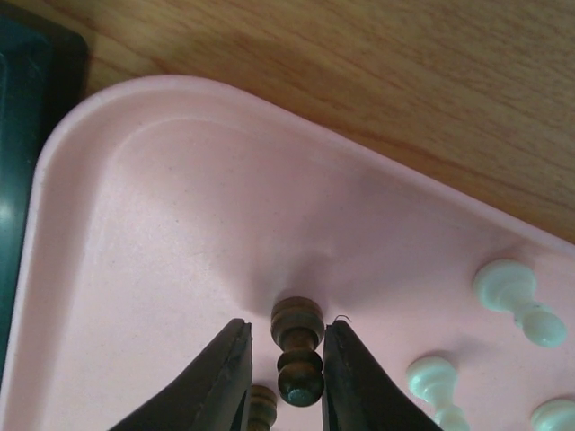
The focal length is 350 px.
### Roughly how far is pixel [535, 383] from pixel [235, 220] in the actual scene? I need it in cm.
11.7

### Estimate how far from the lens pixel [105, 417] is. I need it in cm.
12.3

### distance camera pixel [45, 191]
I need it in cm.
7.5

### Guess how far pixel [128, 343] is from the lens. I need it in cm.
10.9

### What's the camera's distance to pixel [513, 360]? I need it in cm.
11.5

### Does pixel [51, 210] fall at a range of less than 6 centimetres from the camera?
No

